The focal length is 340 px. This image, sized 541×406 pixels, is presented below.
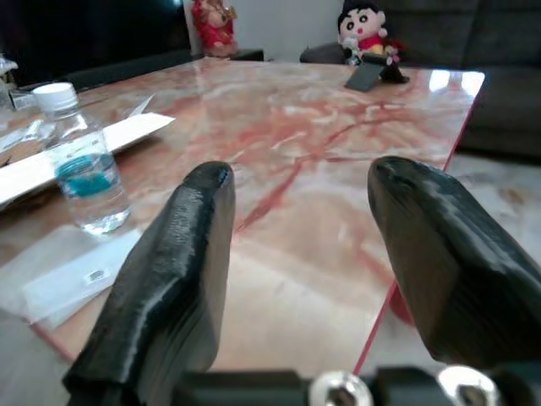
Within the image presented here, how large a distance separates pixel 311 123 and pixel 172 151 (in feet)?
0.71

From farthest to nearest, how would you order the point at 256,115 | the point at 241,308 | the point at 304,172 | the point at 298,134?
the point at 256,115 > the point at 298,134 > the point at 304,172 > the point at 241,308

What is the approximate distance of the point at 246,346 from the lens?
21.8 cm

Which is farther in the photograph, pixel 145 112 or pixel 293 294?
pixel 145 112

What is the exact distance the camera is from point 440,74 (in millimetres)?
745

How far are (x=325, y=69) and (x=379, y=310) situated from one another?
74.8cm

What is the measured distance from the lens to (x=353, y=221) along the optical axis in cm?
31.9

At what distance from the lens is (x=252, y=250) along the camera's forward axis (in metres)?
0.29

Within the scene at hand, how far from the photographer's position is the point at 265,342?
220mm

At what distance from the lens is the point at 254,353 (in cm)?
21.3

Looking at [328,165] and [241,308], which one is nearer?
[241,308]

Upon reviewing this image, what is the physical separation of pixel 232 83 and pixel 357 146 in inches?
18.06

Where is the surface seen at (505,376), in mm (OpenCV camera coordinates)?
(40, 29, 56)

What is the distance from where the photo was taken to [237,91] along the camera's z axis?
746mm

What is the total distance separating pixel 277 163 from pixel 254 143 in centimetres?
7.6

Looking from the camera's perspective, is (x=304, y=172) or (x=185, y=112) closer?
(x=304, y=172)

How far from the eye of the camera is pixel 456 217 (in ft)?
0.21

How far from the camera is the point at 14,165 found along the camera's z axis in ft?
1.23

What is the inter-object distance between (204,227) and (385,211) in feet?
0.16

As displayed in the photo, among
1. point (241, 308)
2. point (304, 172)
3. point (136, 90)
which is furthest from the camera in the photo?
point (136, 90)

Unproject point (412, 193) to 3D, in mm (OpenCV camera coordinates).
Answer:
(31, -1, 73)

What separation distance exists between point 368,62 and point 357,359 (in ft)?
2.09

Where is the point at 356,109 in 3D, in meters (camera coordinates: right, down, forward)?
(0.153, -0.151, 0.580)
